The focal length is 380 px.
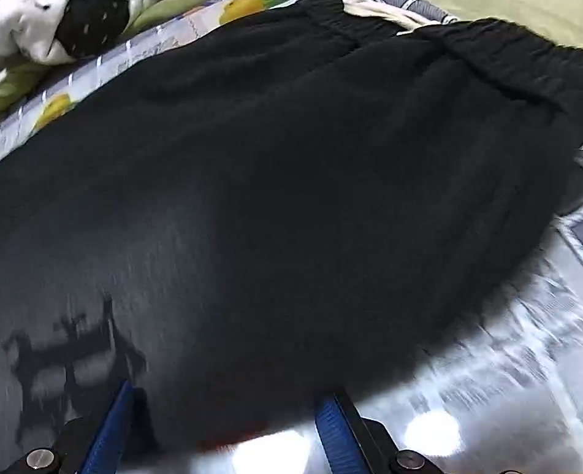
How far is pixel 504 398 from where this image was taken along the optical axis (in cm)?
9.9

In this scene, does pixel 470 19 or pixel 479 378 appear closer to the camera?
pixel 479 378

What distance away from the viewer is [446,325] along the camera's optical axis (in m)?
0.113

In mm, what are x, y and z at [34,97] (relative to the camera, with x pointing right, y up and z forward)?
(-354, 219, 428)

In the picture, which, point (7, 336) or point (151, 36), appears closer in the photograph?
point (7, 336)

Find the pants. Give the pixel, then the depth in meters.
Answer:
(216, 215), 0.144 meters

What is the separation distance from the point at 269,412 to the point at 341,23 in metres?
0.253

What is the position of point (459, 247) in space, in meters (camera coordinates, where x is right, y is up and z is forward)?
(0.056, -0.002, 0.117)

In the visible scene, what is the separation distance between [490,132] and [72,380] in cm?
18.8

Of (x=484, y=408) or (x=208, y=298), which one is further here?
(x=208, y=298)

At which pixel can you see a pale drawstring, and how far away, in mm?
(388,16), 221 mm

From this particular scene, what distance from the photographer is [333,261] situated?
124 mm

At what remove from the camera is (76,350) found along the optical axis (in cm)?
12.3

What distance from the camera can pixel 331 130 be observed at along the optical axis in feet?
0.501

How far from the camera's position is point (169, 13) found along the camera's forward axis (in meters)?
0.475

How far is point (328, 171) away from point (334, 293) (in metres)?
0.049

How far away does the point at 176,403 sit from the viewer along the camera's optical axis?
10.9cm

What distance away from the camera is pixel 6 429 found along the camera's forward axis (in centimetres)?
10.5

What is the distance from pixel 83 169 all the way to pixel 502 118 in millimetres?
249
